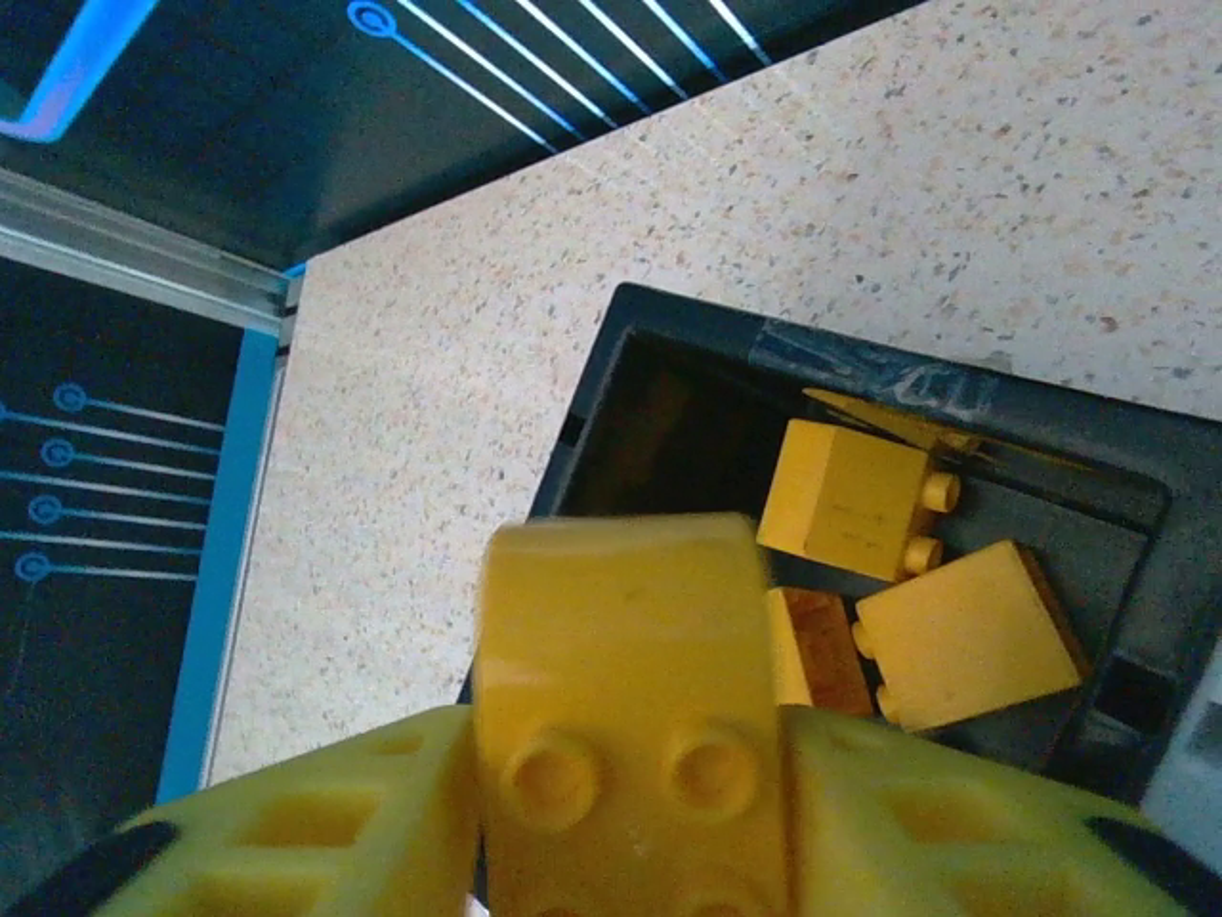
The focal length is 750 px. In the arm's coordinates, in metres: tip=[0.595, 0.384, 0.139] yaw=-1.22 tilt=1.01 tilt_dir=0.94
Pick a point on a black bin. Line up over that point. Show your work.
Black bin: at (661, 354)
Where the gripper would land: (624, 743)
Gap right in the image ≈ -0.025 m (measured parallel to the ground, though from here the point appears right of the landing spot)
Gap up in the image ≈ 0.080 m
Image right, in the arm's axes = (cos(yaw), sin(yaw)) = (cos(-1.22), sin(-1.22)) = (0.344, -0.939)
Image up, in the arm's axes = (-sin(yaw), cos(yaw)) = (0.939, 0.344)
Move = gap right × image right + gap up × image up = -0.025 × (0.344, -0.939) + 0.080 × (0.939, 0.344) = (0.067, 0.051) m
New position = tip + move = (0.595, 0.384) + (0.067, 0.051) = (0.662, 0.435) m
Length of the move = √(0.067² + 0.051²) = 0.084 m
Lined up before moving (within 0.02 m)? 0.084 ≥ 0.02, so no
